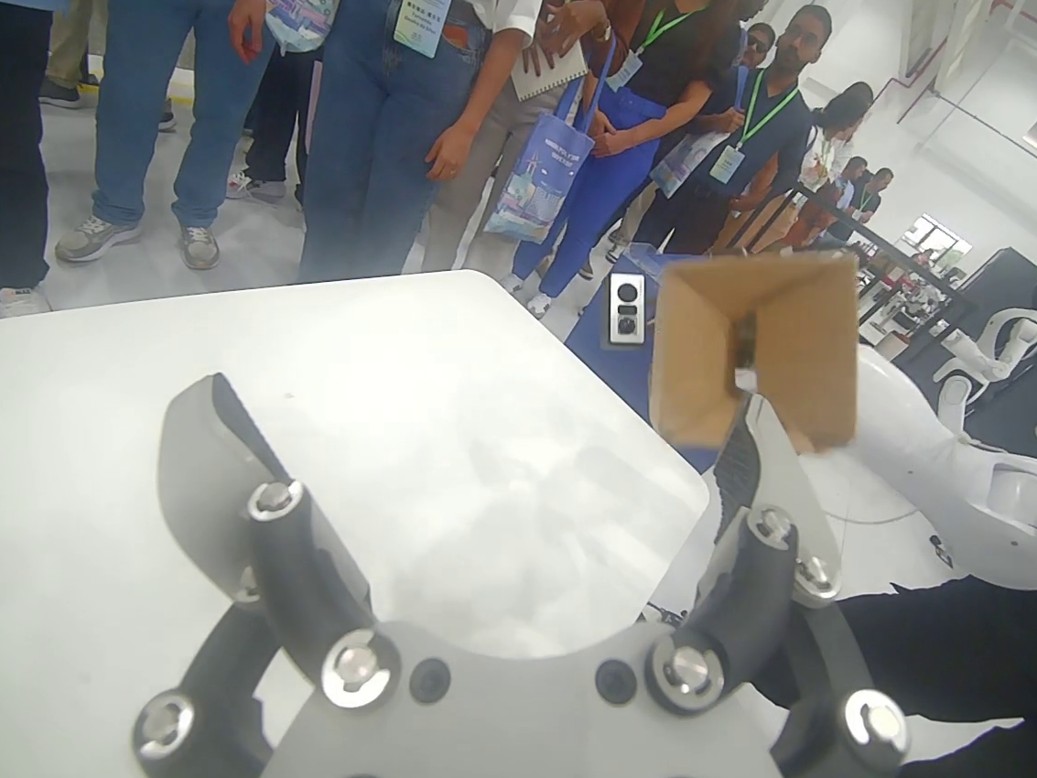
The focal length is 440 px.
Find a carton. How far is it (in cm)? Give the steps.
Location: (783, 318)
Endpoints: (654, 349), (857, 354)
Apparent size = sqrt((857 - 654)^2 + (354 - 349)^2) = 203 px
Actual size ≈ 8.0 cm
Depth = focal length * actual size / apparent size = 440 * 8.0 / 203 = 17.3 cm
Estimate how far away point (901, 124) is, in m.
5.141
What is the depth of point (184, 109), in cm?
214.5
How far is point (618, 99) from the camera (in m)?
1.564
